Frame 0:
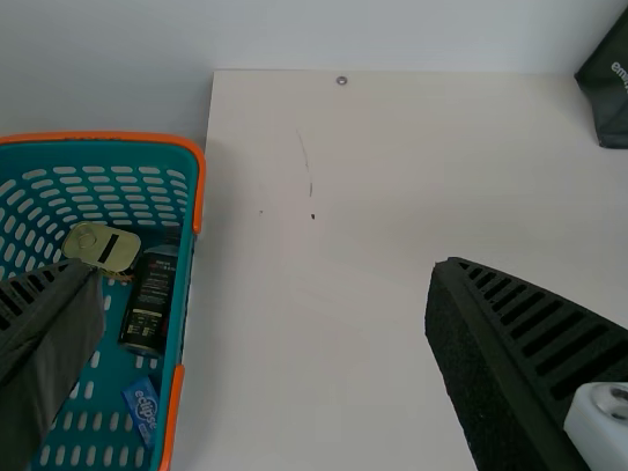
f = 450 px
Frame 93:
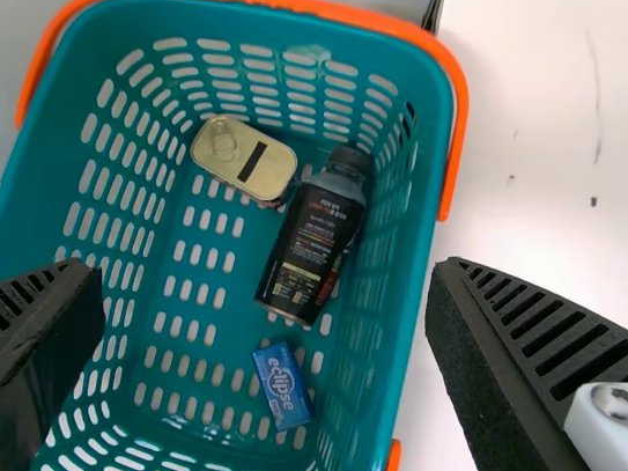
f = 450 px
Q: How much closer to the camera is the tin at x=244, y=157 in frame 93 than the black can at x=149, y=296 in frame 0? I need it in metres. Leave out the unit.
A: 0.103
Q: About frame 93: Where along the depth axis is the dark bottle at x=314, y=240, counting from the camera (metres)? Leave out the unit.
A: 0.392
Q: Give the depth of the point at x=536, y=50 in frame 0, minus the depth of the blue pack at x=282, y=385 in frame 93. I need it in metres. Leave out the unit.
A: 0.169
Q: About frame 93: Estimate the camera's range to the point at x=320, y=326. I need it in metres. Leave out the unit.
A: 0.447
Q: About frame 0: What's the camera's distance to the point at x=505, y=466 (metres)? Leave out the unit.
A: 0.076
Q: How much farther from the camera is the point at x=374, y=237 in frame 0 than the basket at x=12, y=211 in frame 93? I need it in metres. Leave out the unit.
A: 0.229
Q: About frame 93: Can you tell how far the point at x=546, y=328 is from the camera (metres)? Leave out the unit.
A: 0.086
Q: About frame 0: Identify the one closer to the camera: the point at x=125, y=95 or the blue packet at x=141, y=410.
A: blue packet at x=141, y=410
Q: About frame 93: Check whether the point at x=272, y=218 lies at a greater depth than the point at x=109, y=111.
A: yes
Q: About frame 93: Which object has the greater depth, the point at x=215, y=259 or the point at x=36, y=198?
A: point at x=215, y=259
